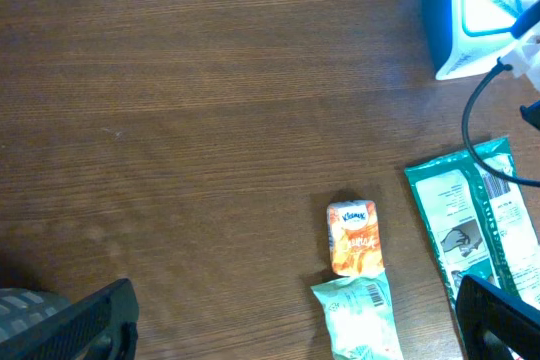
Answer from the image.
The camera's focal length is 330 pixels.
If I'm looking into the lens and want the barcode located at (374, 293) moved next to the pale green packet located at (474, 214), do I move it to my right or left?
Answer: left
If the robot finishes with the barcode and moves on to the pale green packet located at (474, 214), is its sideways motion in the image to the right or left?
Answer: right
